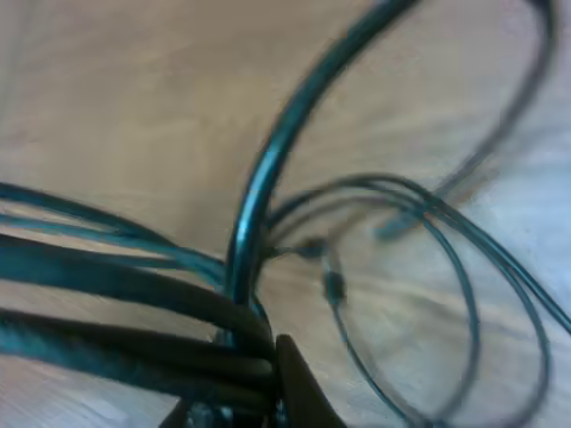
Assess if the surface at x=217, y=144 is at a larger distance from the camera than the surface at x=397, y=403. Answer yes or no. yes
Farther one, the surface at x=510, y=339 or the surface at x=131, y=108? surface at x=131, y=108
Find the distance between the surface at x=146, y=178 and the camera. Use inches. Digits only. 15.5
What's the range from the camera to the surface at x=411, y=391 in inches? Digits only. 9.1
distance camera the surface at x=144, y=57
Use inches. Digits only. 17.3
